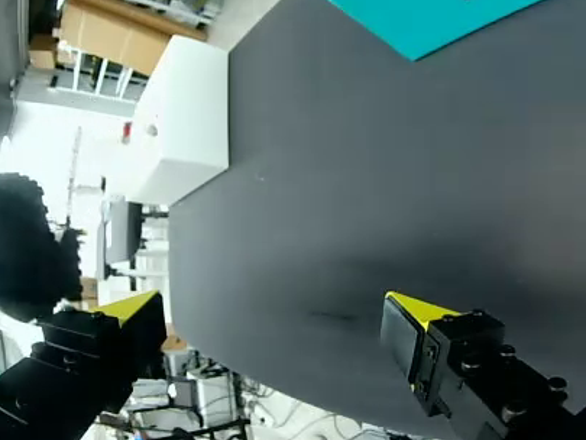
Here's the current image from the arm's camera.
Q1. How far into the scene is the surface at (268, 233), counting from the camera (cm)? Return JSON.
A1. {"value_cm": 47.8}

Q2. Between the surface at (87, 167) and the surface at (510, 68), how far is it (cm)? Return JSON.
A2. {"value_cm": 512.8}

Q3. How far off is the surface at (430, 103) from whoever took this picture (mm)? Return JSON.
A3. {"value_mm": 276}

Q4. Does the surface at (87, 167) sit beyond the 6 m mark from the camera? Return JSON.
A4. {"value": false}

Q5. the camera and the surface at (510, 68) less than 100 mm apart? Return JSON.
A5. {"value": false}

